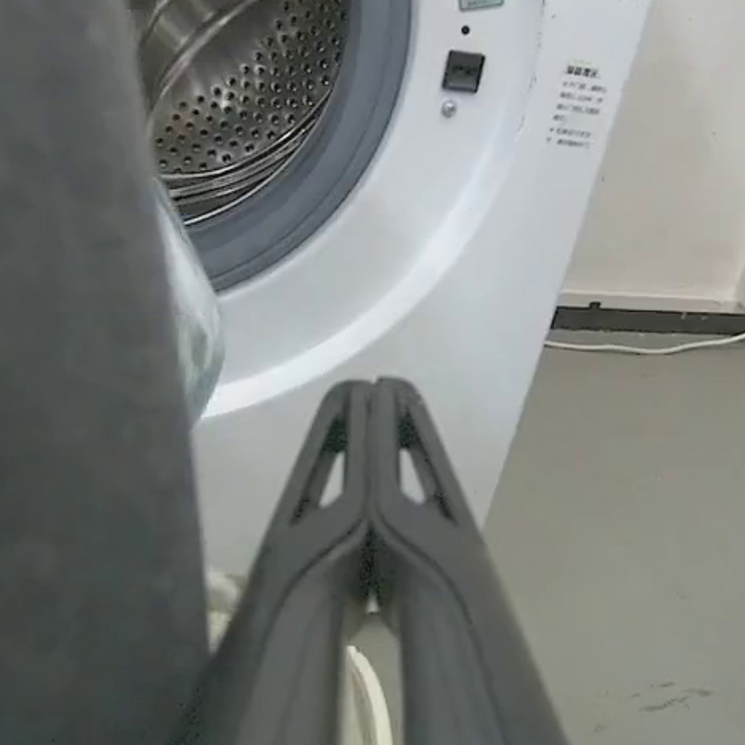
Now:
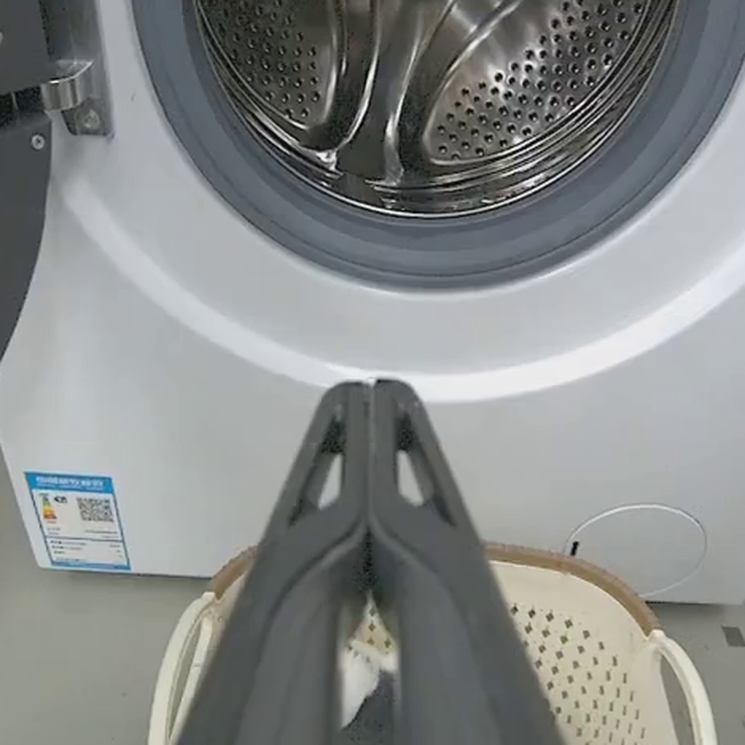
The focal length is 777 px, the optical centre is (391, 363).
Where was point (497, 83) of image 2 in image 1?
[216, 98]
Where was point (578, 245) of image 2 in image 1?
[258, 263]
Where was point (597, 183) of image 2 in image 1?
[273, 201]
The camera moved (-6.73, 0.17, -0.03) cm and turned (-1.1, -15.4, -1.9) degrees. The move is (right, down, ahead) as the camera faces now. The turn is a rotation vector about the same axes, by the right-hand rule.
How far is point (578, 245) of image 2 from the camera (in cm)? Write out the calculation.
In image 1: (258, 263)
Lens distortion: small
With the camera's turn undone = (258, 263) rotated by (1.1, 15.4, 1.9) degrees = (472, 248)
Shift in x = 472 − 578 = -106 px
Pixels from centre = 472 − 391 = 81 px
Depth = (focal length × move right − pixels from centre × move ahead) / shift = (777 × (-6.73) − 81 × (-0.03)) / (-106) = (-5229.21 − (-2.43)) / (-106) = -5226.78 / (-106) = 49.3 cm
